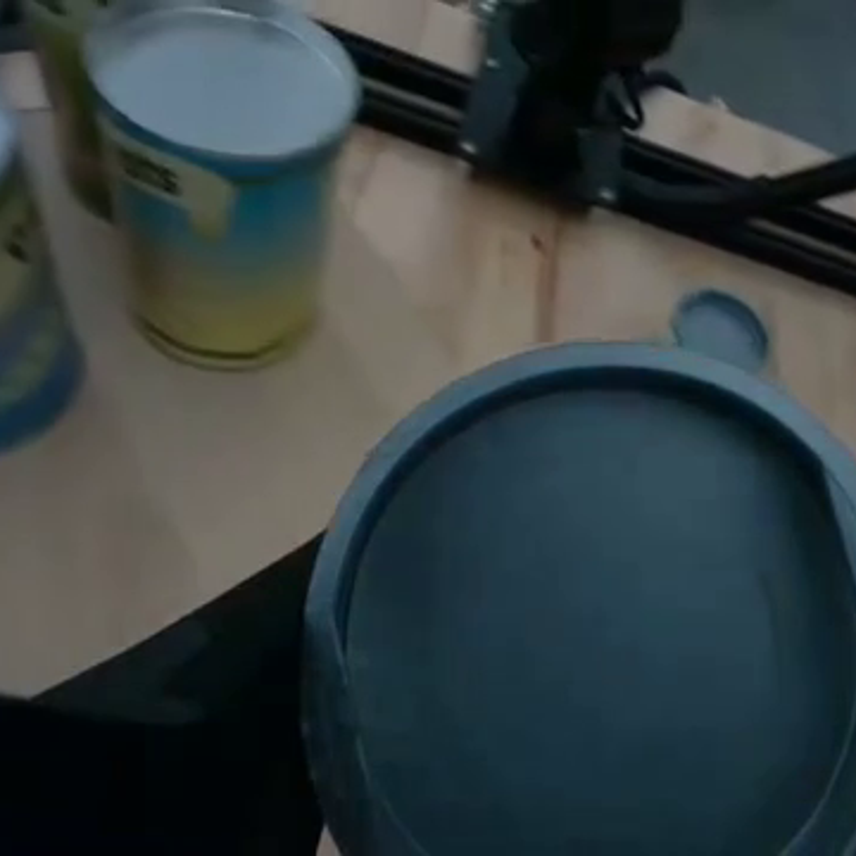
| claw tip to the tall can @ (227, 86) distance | 0.169 meters |
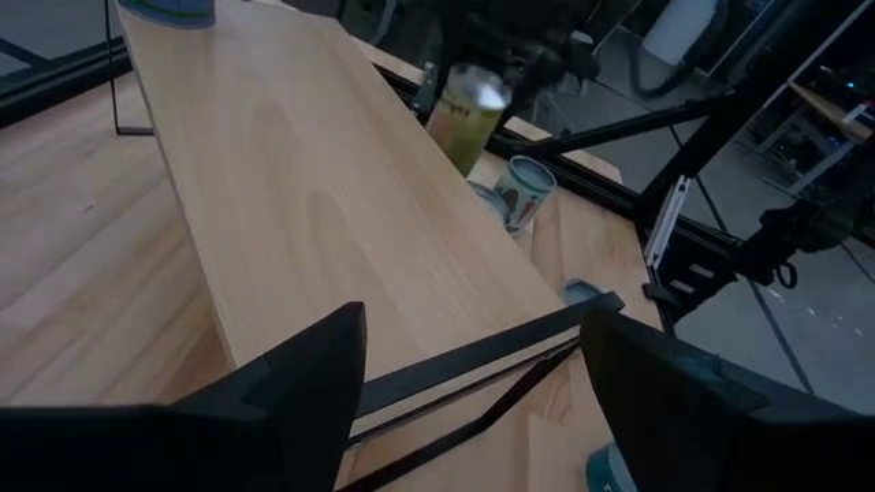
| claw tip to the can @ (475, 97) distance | 0.318 meters |
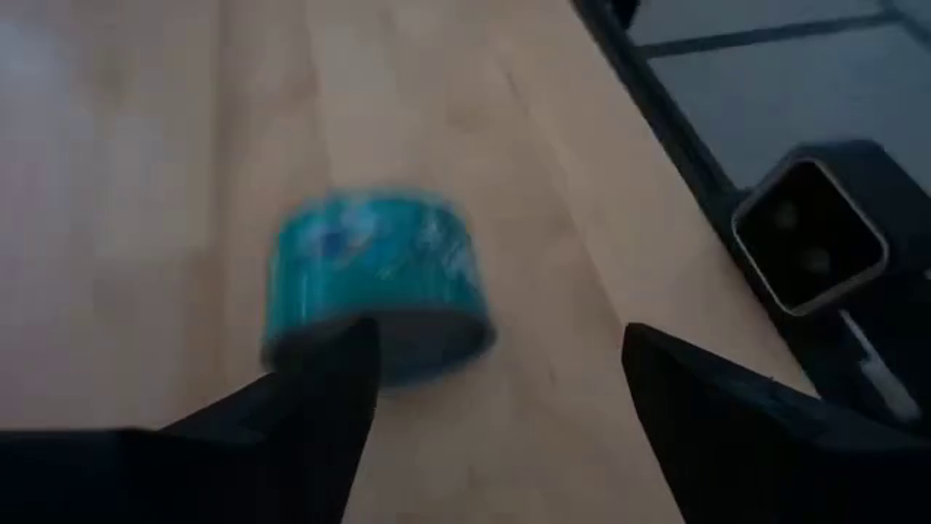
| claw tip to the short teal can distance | 0.039 meters |
